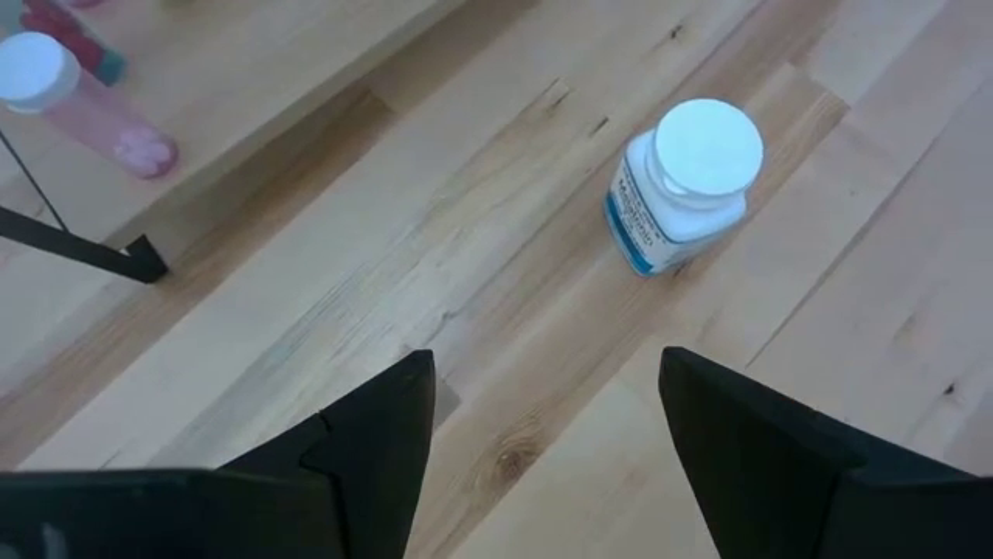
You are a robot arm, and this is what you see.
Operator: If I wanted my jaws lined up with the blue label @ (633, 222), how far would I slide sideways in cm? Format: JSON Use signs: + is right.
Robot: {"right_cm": 4.8}
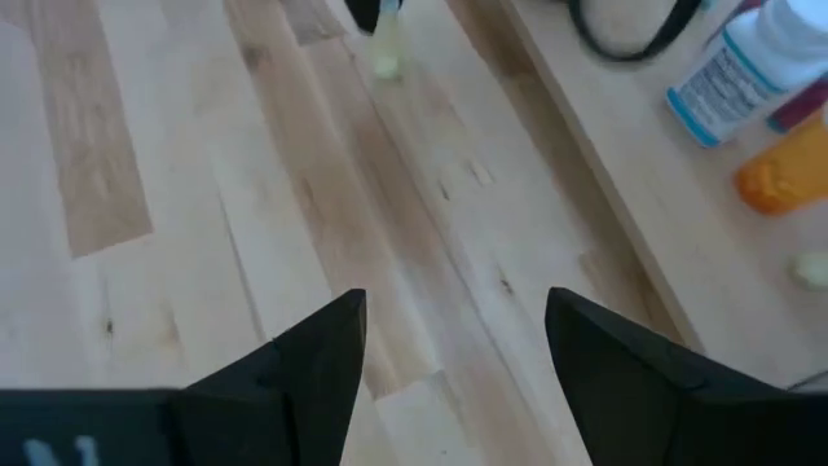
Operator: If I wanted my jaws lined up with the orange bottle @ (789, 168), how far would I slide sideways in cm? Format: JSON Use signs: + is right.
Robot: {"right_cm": 19.5}
